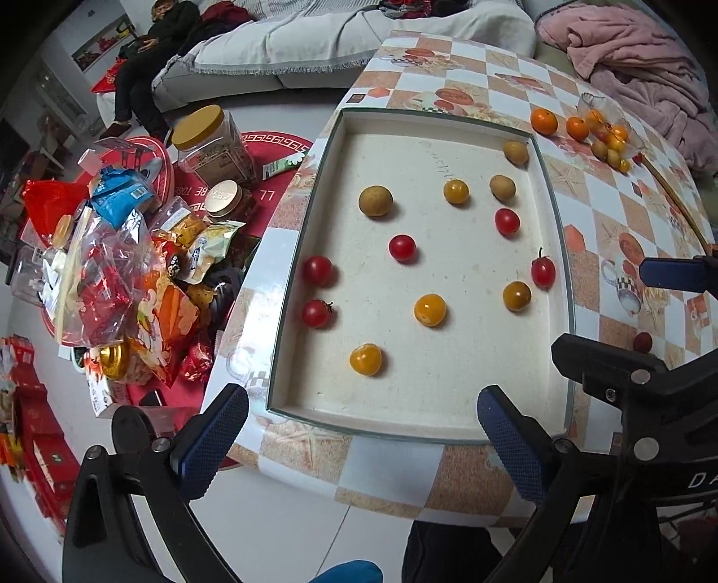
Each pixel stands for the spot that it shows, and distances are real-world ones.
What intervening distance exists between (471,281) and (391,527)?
2.607 feet

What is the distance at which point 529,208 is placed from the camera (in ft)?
0.728

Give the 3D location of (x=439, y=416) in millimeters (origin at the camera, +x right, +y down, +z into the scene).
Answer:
(56, 79, 182)

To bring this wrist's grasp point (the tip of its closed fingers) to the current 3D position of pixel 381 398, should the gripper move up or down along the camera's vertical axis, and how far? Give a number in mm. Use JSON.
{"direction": "down", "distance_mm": 31}

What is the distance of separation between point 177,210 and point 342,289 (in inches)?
17.09

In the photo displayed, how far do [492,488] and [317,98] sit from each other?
1.534 metres

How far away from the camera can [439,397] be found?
0.186m

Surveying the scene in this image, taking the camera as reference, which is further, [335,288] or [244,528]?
[244,528]

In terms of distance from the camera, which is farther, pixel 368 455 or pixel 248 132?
pixel 248 132

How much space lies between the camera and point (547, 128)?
0.237 meters

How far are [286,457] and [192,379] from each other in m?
0.258

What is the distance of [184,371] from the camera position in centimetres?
34.9

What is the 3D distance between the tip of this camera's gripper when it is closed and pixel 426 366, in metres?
0.078

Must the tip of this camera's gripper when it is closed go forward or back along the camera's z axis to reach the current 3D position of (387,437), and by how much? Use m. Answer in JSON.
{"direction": "forward", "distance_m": 0.024}

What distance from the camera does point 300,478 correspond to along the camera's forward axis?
0.582 feet

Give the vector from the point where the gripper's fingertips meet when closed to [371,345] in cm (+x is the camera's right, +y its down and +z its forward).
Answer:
(0.7, -0.8, 5.6)

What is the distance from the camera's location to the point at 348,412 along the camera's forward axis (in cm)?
18.9

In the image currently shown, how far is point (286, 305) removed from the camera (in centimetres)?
18.3

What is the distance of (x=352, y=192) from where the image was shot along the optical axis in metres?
0.239

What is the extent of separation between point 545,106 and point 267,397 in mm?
516

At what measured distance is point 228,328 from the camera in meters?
0.220

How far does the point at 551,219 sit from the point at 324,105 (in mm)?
1290

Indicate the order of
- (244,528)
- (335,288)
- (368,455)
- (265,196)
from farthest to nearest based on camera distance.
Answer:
(244,528), (265,196), (335,288), (368,455)

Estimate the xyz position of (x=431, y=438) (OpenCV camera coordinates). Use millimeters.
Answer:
(43, 81, 152)

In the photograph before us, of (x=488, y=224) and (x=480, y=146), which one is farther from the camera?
(x=480, y=146)

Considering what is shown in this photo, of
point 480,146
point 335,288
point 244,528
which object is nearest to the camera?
point 335,288

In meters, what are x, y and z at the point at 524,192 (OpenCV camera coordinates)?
(0.164, -0.115, 0.228)
